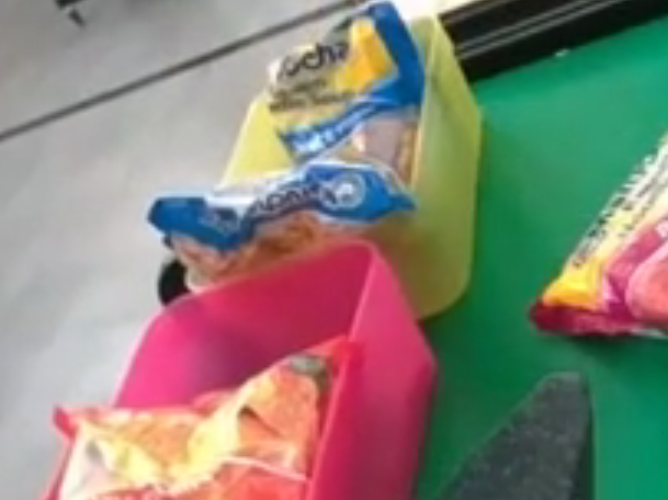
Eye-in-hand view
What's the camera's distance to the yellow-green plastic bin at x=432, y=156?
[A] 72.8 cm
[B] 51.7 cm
[B] 51.7 cm
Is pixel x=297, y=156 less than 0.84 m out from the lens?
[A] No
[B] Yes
[B] Yes
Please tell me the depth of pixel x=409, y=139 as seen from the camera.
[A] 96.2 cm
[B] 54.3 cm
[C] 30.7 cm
[B] 54.3 cm
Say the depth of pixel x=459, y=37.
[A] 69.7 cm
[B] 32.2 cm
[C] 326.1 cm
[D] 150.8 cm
[A] 69.7 cm
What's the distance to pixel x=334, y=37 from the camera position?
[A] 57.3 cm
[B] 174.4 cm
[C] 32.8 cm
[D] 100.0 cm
[A] 57.3 cm
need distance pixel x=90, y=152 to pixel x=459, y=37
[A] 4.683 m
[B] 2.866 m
[B] 2.866 m
